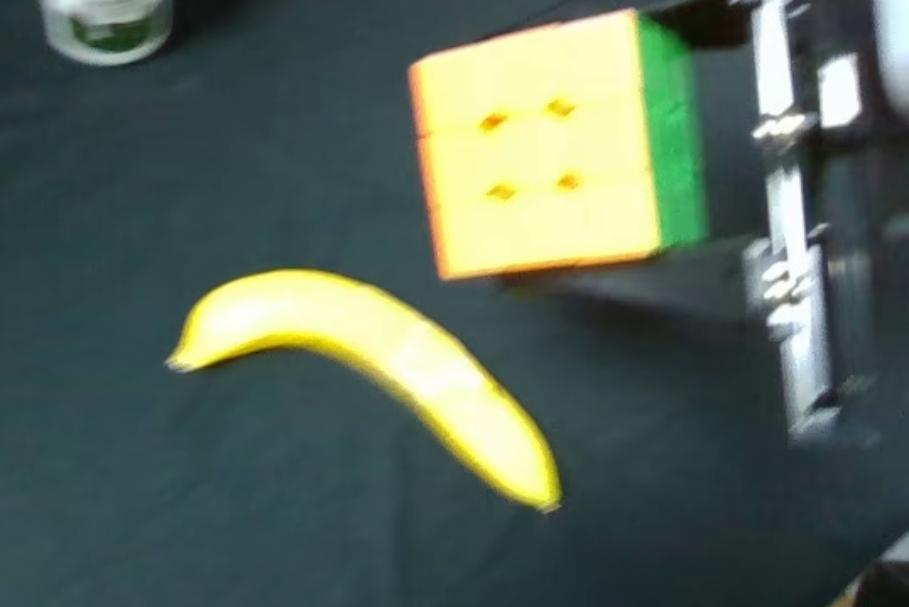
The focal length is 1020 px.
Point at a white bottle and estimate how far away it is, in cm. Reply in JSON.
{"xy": [107, 21], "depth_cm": 48.9}
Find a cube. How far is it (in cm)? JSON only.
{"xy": [555, 142], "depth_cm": 25.9}
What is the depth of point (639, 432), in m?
0.530
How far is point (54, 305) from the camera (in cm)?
47.7
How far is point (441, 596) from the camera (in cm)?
48.4
